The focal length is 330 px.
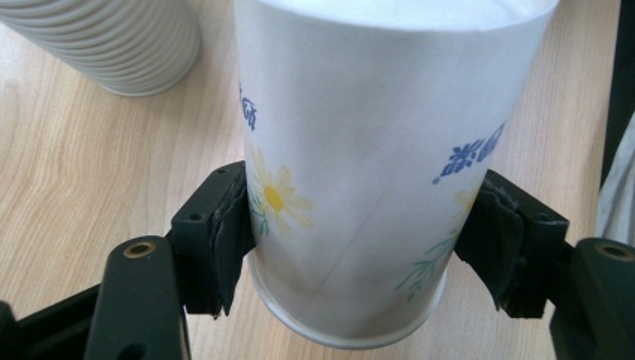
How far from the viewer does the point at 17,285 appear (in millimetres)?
176

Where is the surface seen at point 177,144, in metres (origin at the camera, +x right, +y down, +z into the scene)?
(-0.081, -0.021, 0.188)

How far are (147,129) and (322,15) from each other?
0.577ft

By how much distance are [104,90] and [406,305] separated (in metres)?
0.204

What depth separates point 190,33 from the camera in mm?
184

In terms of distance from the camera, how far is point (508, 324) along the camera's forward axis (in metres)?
0.175

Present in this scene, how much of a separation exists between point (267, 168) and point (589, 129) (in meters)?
0.213

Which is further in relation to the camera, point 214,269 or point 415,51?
point 214,269

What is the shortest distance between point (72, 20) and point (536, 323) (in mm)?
261

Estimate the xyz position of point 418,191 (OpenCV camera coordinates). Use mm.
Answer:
(19, 2, 60)

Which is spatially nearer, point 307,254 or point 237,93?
point 307,254

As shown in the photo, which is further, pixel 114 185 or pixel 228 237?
pixel 114 185

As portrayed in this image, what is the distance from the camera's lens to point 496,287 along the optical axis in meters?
0.079

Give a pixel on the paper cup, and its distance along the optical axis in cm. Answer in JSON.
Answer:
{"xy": [375, 150], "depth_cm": 5.5}

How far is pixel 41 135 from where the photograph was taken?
7.41 inches

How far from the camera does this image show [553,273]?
0.071 m

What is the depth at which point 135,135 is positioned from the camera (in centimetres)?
18.9

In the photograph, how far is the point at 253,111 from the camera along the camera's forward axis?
0.063 m
